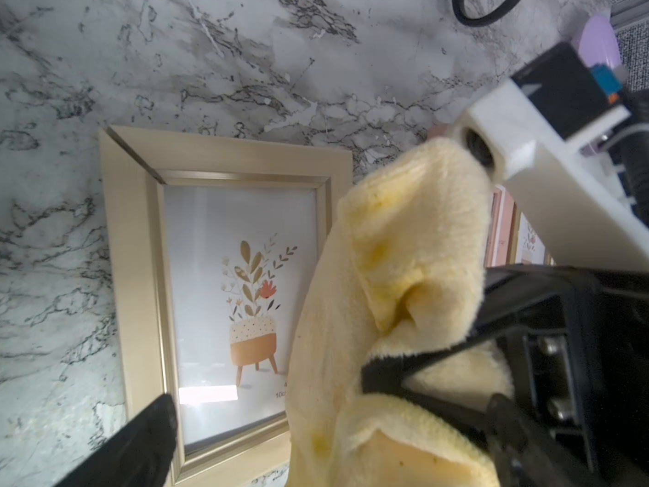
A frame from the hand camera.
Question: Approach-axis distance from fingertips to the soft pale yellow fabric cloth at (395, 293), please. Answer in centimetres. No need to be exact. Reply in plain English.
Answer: For the fingertips to be even with the soft pale yellow fabric cloth at (395, 293), the arm must advance 2 centimetres.

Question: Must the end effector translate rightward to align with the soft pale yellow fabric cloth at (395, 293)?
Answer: yes

